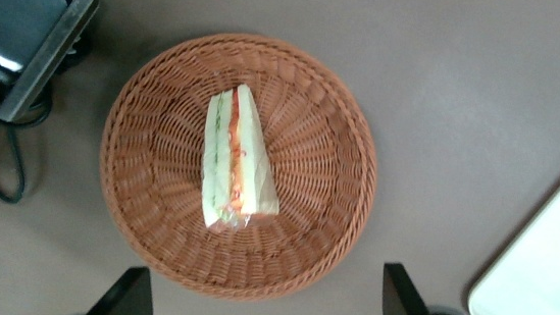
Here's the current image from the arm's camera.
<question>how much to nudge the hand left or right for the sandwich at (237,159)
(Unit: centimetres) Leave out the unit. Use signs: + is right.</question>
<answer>-6.5</answer>
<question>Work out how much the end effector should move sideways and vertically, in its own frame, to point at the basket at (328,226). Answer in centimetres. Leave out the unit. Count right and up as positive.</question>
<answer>(+2.3, -9.6)</answer>
